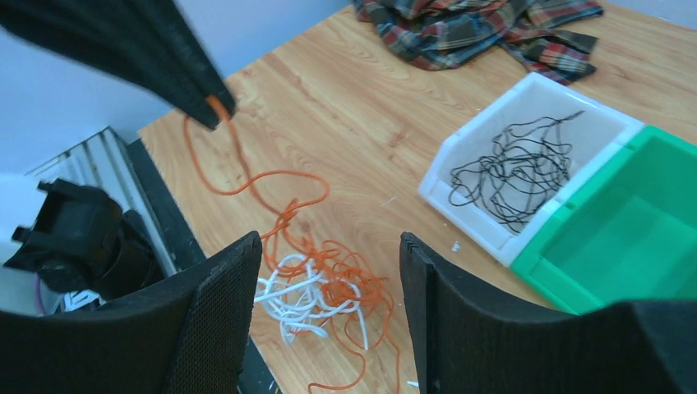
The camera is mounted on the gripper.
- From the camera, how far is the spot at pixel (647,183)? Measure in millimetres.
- 351 millimetres
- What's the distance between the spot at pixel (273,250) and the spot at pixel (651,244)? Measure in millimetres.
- 390 millimetres
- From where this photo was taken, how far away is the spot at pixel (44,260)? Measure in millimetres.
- 299 millimetres
